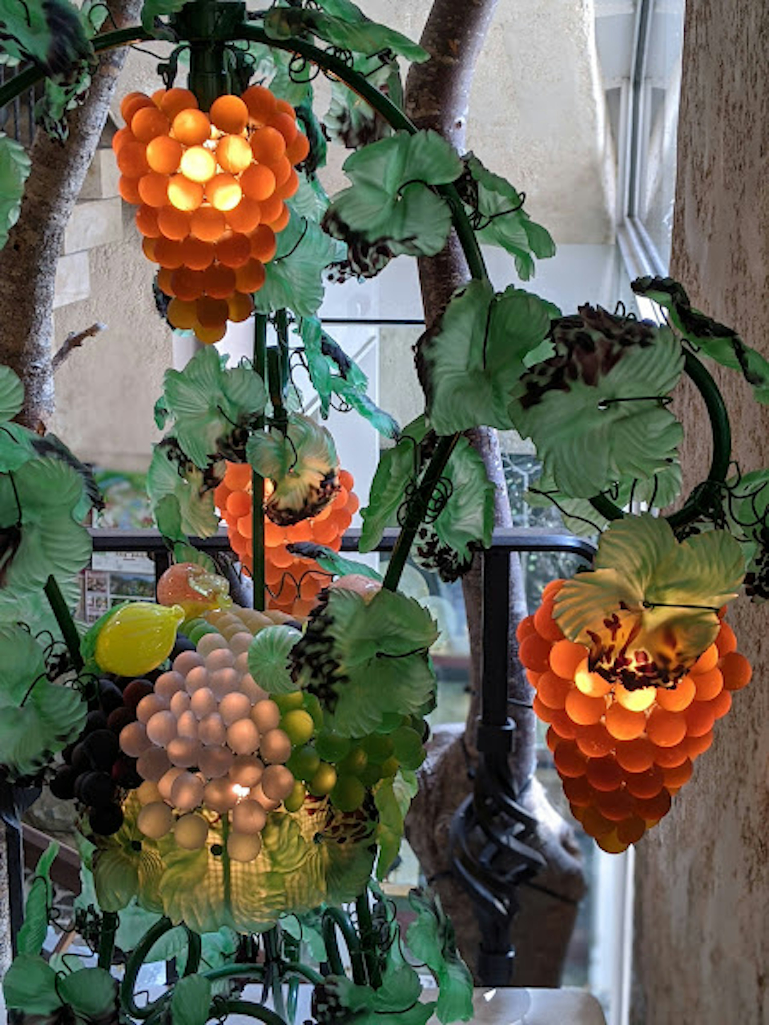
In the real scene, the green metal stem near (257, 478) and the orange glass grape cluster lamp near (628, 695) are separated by 0.48 m, point to point.
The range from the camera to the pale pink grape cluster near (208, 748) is 1.64 m.
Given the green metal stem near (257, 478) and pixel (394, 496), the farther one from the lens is the green metal stem near (257, 478).
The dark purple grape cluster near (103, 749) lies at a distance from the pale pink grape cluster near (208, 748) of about 0.10 m.
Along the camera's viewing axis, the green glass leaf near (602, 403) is 1.46 m out.
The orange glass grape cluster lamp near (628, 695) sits 1.54 m from the camera.
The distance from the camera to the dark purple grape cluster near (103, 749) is 1.67 m.
